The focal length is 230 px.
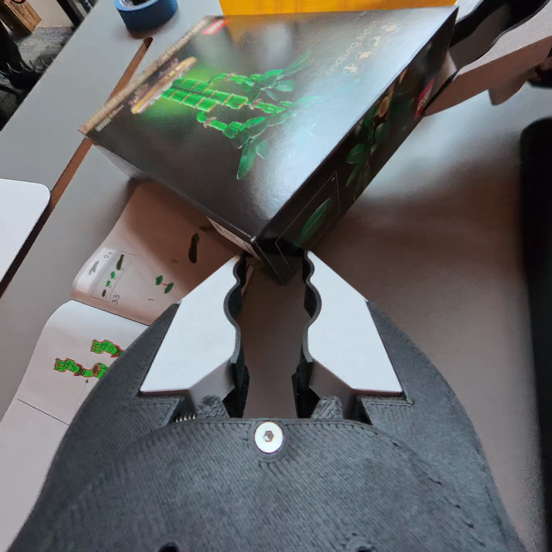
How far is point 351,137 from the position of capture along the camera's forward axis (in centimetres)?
12.9

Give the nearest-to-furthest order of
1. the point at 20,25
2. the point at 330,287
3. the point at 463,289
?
the point at 330,287, the point at 463,289, the point at 20,25

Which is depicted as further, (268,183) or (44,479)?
(44,479)

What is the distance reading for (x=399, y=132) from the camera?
6.45 inches

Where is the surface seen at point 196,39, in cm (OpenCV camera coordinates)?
(-8.0, -23.8, 23.3)

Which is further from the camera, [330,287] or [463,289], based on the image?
[463,289]

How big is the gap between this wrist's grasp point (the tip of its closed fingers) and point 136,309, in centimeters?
15.5

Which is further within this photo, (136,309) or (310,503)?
(136,309)

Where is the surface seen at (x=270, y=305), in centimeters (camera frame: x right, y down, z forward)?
(-0.5, 2.7, 21.3)

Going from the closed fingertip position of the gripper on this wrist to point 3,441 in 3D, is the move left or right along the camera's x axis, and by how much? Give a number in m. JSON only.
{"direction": "left", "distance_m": 0.237}

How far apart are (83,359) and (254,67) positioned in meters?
0.287

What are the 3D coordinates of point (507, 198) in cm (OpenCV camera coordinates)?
(21.5, -7.2, 21.5)

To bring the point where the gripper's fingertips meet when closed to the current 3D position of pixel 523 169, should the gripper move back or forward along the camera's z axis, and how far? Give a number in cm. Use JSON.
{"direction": "forward", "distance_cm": 6.2}

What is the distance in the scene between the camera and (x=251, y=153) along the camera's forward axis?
0.139 meters

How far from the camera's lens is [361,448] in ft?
0.159

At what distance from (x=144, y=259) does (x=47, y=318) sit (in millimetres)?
115

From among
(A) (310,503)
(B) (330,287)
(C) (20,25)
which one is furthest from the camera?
(C) (20,25)

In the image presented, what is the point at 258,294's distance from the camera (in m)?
0.218

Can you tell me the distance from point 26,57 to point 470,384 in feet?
10.486

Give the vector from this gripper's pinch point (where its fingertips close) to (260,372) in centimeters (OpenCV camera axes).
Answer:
(-1.3, 9.6, 4.3)

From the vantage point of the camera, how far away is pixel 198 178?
0.144m

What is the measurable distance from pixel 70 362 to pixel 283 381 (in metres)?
0.196

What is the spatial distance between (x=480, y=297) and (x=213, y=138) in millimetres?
241

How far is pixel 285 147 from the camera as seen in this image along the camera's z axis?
5.23 inches

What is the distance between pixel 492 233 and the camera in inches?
8.14

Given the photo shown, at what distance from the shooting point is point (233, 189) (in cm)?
13.0

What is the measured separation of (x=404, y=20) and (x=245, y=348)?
25.7 centimetres
